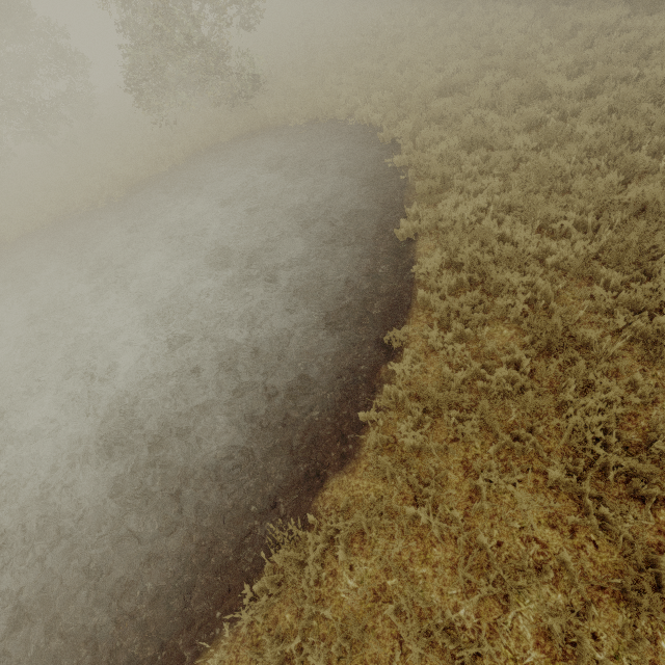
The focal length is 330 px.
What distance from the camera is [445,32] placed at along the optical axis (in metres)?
14.3

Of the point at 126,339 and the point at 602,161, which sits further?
the point at 126,339

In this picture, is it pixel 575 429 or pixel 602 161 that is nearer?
pixel 575 429

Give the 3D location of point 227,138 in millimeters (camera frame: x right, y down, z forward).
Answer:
(-4721, -8674, 14883)

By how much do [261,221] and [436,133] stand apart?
5.44m

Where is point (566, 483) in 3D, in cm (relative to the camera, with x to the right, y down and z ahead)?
(275, 177, 390)

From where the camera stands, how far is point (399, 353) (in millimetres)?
5801

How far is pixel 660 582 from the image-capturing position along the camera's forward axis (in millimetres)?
3287

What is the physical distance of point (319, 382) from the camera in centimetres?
596

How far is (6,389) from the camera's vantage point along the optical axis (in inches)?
346

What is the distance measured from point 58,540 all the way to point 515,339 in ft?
27.3

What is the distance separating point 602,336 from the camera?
195 inches

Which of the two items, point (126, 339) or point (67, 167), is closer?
point (126, 339)

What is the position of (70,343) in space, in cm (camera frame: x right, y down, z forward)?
(-725, 30, 919)

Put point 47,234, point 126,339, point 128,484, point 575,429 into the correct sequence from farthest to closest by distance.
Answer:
1. point 47,234
2. point 126,339
3. point 128,484
4. point 575,429

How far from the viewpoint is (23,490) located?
6.55 meters

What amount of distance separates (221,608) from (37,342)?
31.3 ft

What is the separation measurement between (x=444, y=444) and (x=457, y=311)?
252 centimetres

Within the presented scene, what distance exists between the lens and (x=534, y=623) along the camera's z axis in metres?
3.42

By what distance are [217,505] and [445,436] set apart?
3.63 m

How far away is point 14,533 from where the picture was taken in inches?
237

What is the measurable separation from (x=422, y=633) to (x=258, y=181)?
12294mm

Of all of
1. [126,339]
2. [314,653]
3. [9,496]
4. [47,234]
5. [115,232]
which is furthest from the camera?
[47,234]
